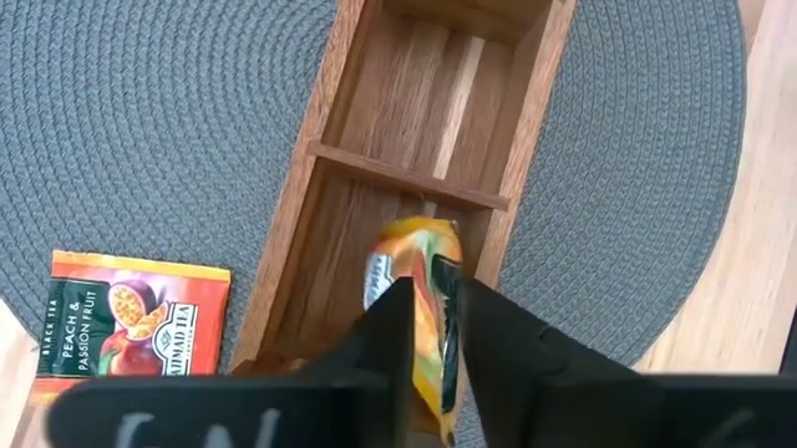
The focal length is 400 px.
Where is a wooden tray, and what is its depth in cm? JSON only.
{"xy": [416, 142], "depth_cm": 17.9}
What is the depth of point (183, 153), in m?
0.181
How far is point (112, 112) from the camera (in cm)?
18.0
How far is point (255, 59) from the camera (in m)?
0.184
